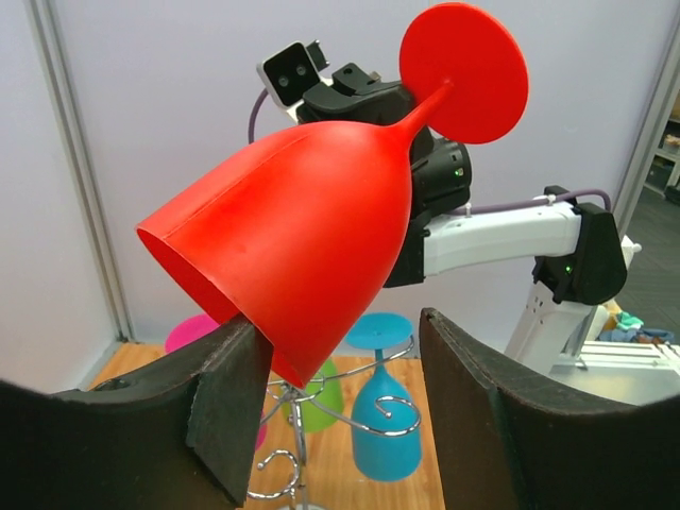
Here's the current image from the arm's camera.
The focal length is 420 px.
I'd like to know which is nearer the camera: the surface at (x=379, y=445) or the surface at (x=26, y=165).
The surface at (x=379, y=445)

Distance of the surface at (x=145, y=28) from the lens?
Approx. 68.2 cm

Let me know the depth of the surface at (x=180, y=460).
Approx. 6.8 cm

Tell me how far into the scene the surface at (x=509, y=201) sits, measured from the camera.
Approx. 78.3 cm

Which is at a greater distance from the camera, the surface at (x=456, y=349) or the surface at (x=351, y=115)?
The surface at (x=351, y=115)

